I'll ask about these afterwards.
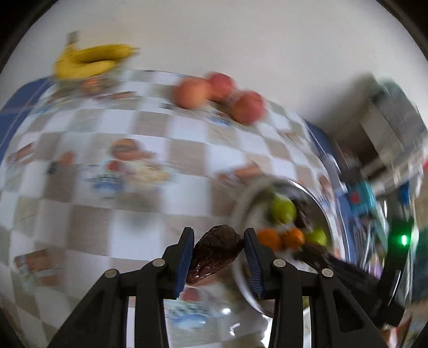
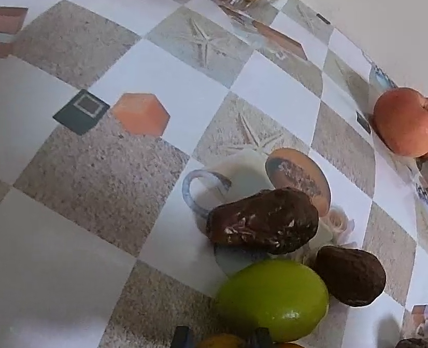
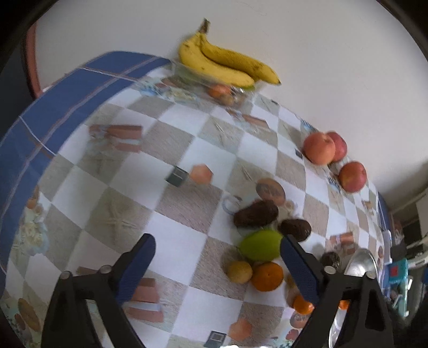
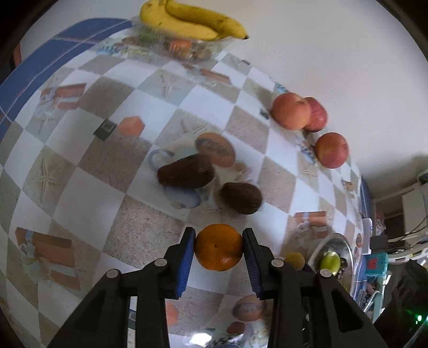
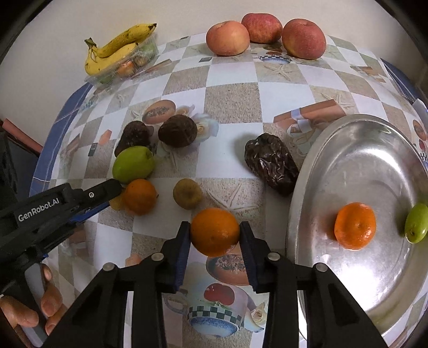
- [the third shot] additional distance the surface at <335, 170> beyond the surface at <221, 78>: 9.3 cm
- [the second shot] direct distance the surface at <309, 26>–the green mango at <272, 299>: 32.1 cm
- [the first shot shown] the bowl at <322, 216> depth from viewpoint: 28.1 cm
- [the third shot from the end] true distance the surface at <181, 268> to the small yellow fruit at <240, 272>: 6.1 cm
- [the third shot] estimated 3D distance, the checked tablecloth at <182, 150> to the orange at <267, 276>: 19.0 cm
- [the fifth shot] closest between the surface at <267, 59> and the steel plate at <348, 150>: The steel plate at <348, 150>
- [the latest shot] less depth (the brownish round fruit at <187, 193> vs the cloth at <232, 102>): The brownish round fruit
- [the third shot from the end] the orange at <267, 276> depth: 15.2 cm
